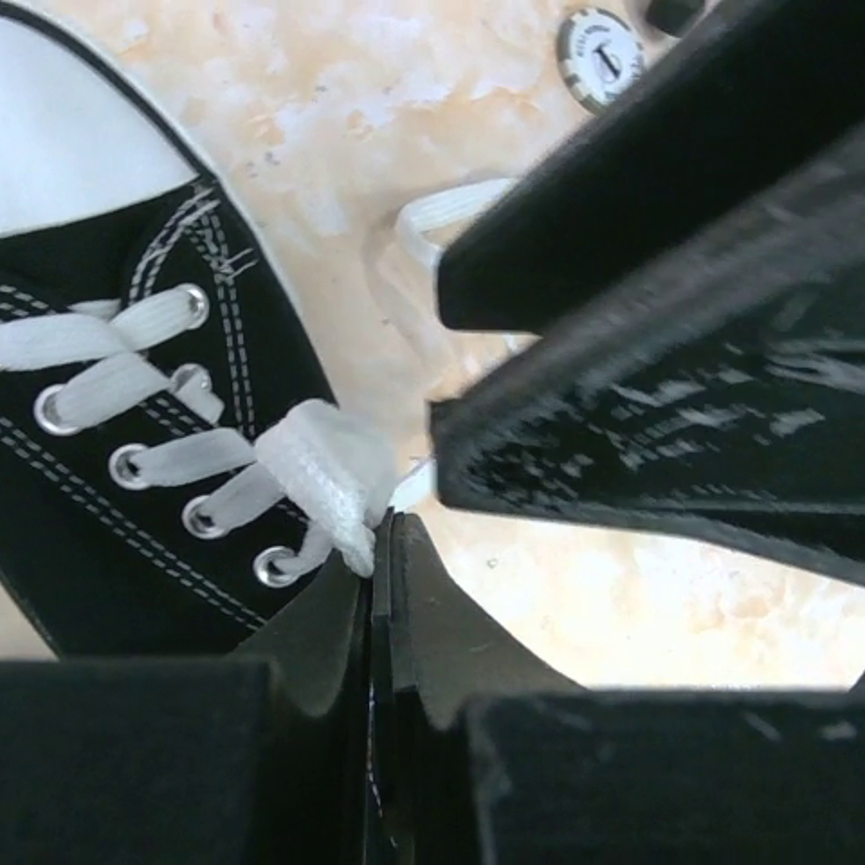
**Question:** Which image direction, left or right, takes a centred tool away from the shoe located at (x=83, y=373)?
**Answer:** right

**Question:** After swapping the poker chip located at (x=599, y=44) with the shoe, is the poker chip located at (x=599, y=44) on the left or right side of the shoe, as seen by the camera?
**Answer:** left

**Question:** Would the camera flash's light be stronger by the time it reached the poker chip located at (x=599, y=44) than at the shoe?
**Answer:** no

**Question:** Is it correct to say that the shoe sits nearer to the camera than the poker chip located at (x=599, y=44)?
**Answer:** yes

